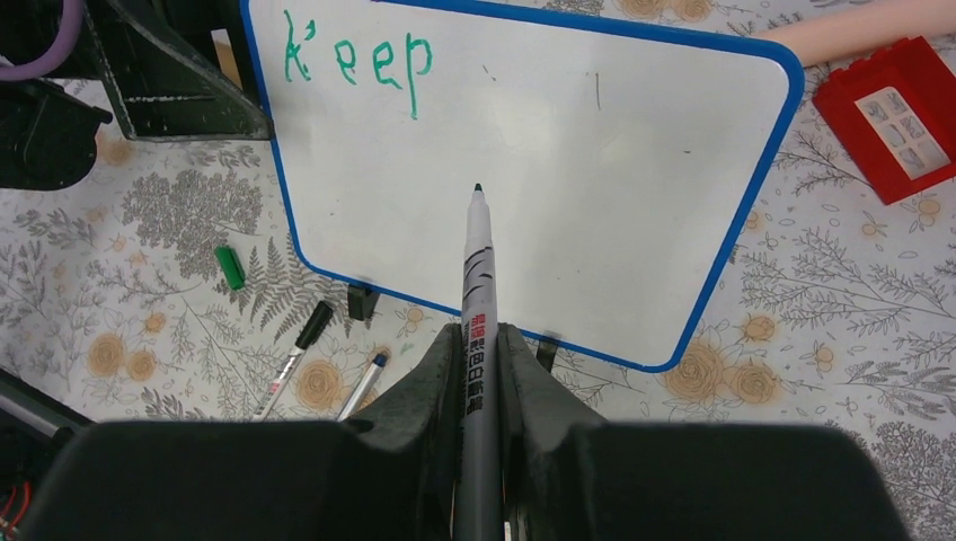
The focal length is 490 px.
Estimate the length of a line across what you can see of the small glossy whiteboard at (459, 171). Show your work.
True size ≈ 29.7 cm
Edge pixels: (272, 145), (748, 212)
Size in the image = √((748 - 272)² + (212 - 145)²) = 481 px
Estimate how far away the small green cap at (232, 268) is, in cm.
44.8
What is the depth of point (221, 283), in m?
0.435
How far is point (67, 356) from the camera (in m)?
0.450
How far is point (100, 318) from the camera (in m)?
0.452
